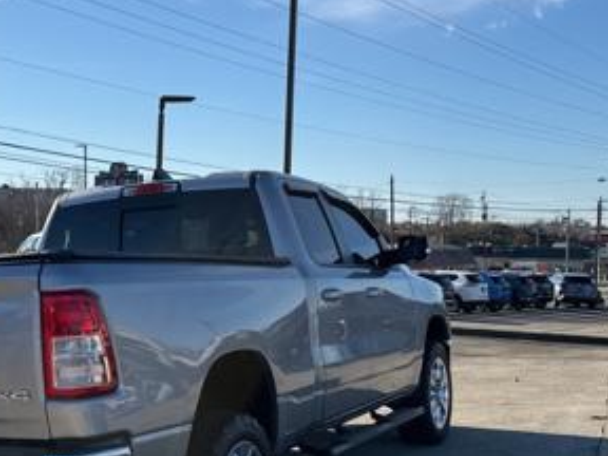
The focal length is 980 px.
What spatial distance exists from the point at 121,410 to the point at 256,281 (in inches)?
53.6

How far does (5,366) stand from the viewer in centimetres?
350

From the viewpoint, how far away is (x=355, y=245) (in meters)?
6.83

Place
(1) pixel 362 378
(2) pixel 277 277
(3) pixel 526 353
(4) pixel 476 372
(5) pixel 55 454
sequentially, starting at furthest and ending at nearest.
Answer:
(3) pixel 526 353
(4) pixel 476 372
(1) pixel 362 378
(2) pixel 277 277
(5) pixel 55 454

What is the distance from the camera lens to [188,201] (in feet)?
19.1

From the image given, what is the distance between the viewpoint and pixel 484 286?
40.6 metres

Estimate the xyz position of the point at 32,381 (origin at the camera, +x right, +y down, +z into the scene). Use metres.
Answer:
(-0.99, 0.56, 3.46)

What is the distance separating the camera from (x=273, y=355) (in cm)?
490

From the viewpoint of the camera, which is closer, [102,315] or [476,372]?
[102,315]

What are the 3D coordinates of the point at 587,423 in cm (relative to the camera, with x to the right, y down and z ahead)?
(257, 180, 927)

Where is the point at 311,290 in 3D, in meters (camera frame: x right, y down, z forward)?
(0.04, 0.35, 5.48)

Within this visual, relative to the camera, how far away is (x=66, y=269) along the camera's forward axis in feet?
11.6

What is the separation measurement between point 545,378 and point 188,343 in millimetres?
9803

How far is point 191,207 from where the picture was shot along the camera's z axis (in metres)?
5.81

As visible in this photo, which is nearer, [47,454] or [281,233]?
[47,454]

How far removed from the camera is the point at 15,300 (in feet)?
11.5

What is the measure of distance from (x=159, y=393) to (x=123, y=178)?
5.09 meters

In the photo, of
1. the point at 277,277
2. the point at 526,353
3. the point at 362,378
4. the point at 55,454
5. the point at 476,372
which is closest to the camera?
the point at 55,454

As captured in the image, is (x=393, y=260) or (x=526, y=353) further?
(x=526, y=353)

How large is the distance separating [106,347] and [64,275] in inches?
12.1

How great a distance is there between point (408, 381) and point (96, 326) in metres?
4.10

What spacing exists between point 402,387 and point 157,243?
2323mm

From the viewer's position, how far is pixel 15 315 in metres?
3.49
